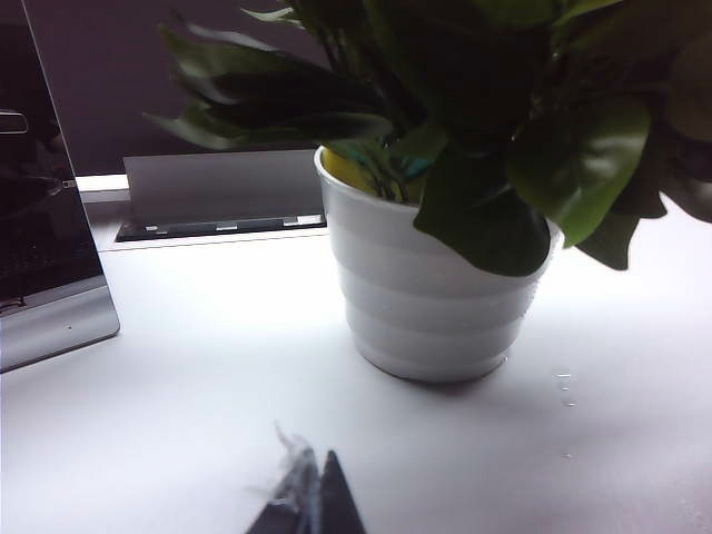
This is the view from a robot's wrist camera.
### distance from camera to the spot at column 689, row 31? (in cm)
approx. 13.7 cm

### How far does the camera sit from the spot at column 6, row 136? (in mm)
approx. 277 mm

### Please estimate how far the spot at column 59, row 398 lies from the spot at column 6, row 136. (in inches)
approx. 6.0 in

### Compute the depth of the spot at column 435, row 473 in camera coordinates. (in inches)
approx. 10.2 in

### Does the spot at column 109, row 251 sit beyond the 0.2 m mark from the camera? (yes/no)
yes

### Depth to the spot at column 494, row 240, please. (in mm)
approx. 182 mm

